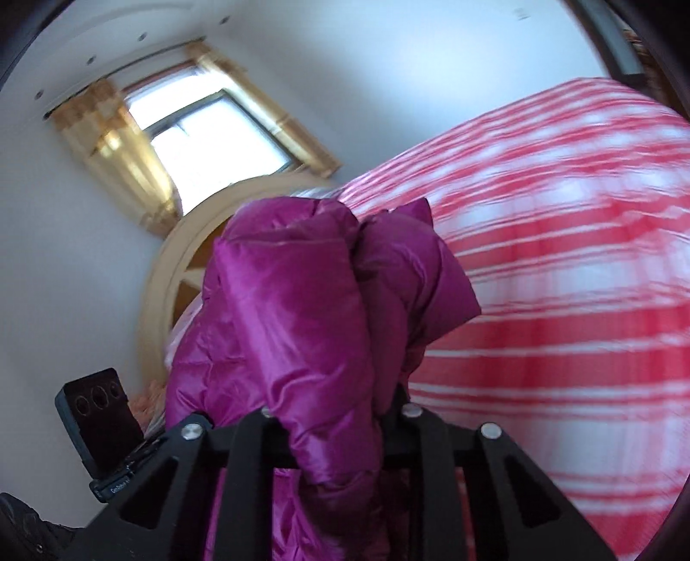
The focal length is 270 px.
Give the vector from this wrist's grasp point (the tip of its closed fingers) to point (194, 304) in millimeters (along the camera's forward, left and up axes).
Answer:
(997, 674, -17)

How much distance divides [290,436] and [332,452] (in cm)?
1.4

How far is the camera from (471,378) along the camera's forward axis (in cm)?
19.5

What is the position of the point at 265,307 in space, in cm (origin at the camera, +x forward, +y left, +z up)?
(7.7, 2.1, -0.4)

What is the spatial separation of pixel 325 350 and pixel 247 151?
6.647 feet

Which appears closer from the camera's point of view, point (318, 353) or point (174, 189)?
point (318, 353)

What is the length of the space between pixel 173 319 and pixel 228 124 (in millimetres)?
1470

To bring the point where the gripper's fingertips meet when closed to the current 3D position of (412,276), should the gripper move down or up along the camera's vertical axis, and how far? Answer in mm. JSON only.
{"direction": "up", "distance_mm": 43}

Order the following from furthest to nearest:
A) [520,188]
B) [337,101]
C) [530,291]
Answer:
[337,101] > [520,188] > [530,291]

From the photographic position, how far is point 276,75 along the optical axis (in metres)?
1.792

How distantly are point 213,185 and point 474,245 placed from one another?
5.427 feet

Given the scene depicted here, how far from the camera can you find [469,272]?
0.292 meters

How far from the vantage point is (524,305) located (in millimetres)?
202

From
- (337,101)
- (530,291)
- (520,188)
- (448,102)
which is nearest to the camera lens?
(530,291)

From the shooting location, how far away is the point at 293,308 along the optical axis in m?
0.075

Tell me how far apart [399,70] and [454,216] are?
184.6 cm

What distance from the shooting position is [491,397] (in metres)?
0.167

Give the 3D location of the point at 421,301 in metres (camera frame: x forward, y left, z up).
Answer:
(0.103, -0.034, -0.003)

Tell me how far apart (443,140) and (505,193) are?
76.5 centimetres

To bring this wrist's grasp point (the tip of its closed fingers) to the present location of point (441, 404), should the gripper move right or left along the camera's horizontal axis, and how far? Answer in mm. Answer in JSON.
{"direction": "right", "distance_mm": 87}

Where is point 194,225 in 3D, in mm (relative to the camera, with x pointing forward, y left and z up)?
(1247, 768, 368)

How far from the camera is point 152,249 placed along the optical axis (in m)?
1.157

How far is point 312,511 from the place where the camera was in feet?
0.198

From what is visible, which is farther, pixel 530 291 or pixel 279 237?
pixel 530 291

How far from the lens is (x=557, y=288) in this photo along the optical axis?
0.183 metres

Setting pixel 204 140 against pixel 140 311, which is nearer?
pixel 140 311

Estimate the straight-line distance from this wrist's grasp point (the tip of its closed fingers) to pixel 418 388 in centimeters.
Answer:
13.4
